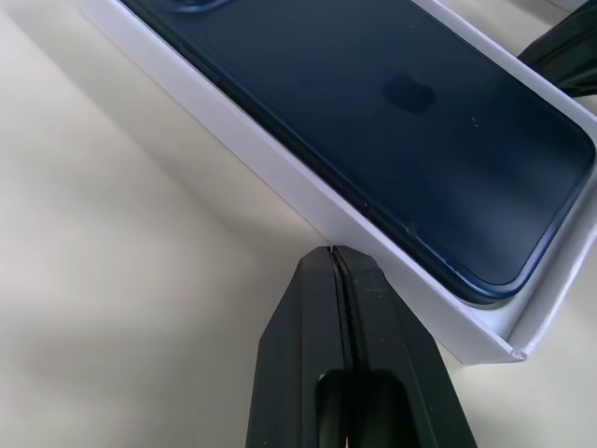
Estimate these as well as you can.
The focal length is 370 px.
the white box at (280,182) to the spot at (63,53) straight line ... 8.7 centimetres
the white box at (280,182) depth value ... 10.4 centimetres
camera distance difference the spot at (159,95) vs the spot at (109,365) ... 3.3 centimetres
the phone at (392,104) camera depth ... 10.9 centimetres
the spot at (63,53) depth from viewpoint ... 12.0 centimetres
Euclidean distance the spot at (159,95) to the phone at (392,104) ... 7.3 centimetres
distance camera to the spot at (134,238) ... 9.9 centimetres
